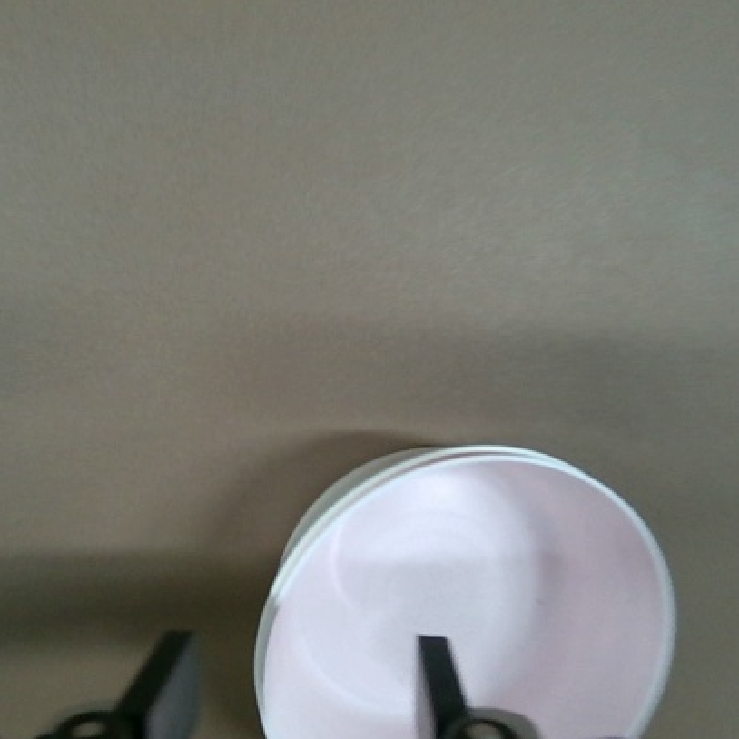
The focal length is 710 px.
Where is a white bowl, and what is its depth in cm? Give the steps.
Position in the image: (498, 551)
Endpoints: (260, 704), (651, 535)
Apparent span = √((651 - 260)² + (704 - 535)²) = 426 px
Physical span ≈ 12.0 cm
Depth = focal length × physical span / apparent span = 710 × 12.0 / 426 = 20.0 cm
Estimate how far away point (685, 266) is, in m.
0.231
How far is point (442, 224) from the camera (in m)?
0.212
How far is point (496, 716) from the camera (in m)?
0.134
